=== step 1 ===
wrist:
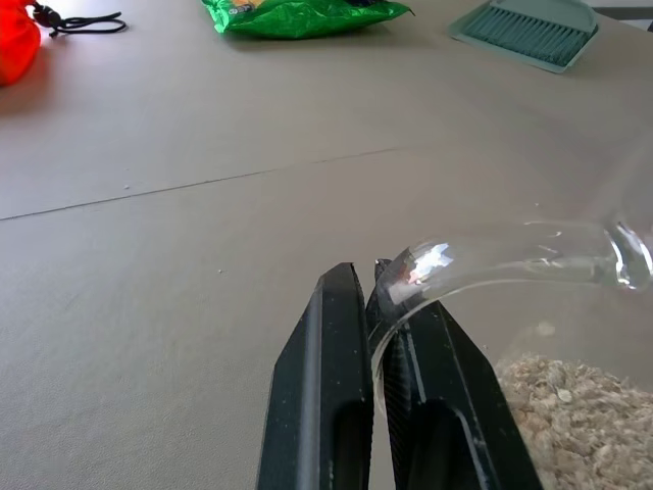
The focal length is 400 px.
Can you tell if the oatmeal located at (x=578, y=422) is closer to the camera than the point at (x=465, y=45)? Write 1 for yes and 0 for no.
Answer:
1
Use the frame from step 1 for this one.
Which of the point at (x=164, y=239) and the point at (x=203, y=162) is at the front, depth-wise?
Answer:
the point at (x=164, y=239)
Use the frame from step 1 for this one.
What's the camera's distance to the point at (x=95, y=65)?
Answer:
29.5 centimeters
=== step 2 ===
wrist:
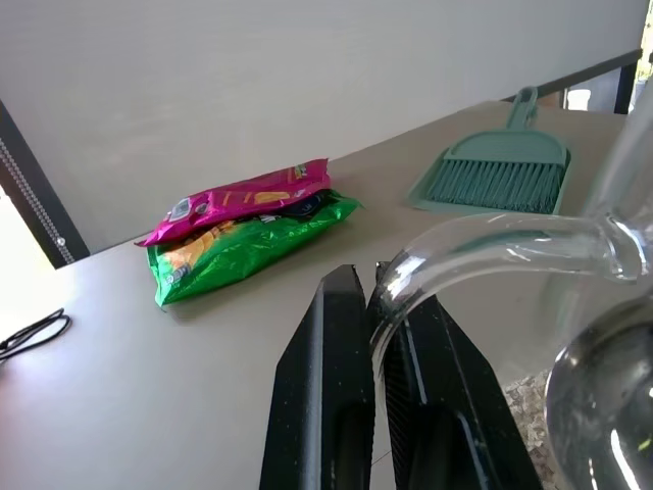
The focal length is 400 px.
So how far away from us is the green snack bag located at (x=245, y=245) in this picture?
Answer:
35.1 centimeters
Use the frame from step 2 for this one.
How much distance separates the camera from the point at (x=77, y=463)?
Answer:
21.8 centimeters
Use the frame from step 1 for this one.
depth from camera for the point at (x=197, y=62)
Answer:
31.3 centimeters
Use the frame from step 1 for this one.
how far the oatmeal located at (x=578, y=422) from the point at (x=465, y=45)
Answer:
40.9 centimeters
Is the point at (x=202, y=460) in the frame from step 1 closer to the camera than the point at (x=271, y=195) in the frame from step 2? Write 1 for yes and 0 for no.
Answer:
1
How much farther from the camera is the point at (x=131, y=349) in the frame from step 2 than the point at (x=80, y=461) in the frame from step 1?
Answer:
18.2 centimeters
